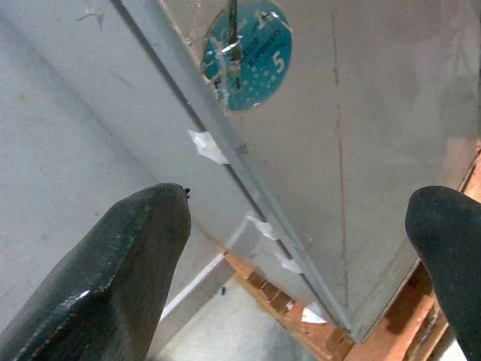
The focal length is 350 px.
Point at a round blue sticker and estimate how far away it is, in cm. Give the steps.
Pixel: (245, 69)
Edges: (224, 11), (272, 93)
Size in pixels = √((272 − 224)² + (93 − 11)²) = 95 px
Real size ≈ 6.6 cm
Distance = focal length × real size ÷ size in pixels = 350 × 6.6 ÷ 95 = 24.3 cm
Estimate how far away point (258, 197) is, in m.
0.302
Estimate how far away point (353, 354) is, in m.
0.686
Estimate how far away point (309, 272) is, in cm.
40.6
